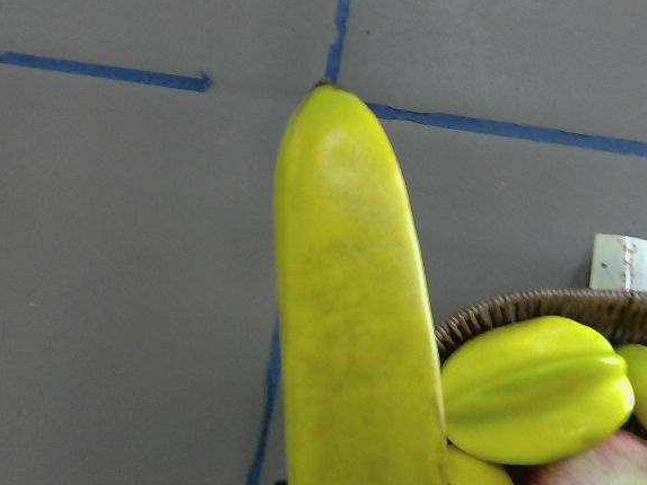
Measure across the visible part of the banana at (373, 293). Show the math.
Physical size ~ 3.4 cm
Edge pixels: (278, 299), (426, 290)
Size in pixels = sqrt((426 - 278)**2 + (299 - 290)**2) = 148 px
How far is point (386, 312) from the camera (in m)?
0.112
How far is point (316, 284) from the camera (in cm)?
11.6
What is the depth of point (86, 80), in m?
0.398
